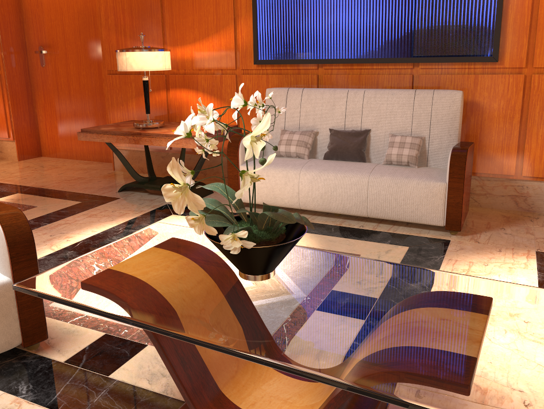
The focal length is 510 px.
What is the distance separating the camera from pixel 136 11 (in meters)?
4.93

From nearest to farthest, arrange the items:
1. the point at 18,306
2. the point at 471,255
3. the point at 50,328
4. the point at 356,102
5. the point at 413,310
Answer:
1. the point at 413,310
2. the point at 18,306
3. the point at 50,328
4. the point at 471,255
5. the point at 356,102

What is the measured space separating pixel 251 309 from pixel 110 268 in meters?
0.59

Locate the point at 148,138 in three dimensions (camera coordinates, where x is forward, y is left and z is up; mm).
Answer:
(4161, 1012, 537)

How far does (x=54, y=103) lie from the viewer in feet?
20.4

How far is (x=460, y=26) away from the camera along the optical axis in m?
3.69

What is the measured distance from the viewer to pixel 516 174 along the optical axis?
3859mm

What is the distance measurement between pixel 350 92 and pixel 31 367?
114 inches

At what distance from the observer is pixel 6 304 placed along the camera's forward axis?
2050 mm

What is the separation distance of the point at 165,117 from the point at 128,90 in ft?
1.69

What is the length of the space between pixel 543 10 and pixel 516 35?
0.75 ft

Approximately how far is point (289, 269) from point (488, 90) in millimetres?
2778

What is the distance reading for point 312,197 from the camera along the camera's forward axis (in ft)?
12.5

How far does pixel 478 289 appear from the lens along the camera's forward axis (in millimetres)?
1569

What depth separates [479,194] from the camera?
4042 mm

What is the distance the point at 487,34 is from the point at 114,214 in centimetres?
313

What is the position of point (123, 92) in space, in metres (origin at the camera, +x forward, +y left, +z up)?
(5.25, 1.54, 1.16)

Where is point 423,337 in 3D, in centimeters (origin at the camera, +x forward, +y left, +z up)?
(131, -39, -34)

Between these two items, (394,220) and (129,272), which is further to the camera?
(394,220)

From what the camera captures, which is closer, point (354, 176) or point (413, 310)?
point (413, 310)

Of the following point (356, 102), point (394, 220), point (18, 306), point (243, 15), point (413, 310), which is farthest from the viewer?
point (243, 15)

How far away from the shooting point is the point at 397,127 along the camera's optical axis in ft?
12.5

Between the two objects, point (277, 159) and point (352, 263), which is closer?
point (352, 263)
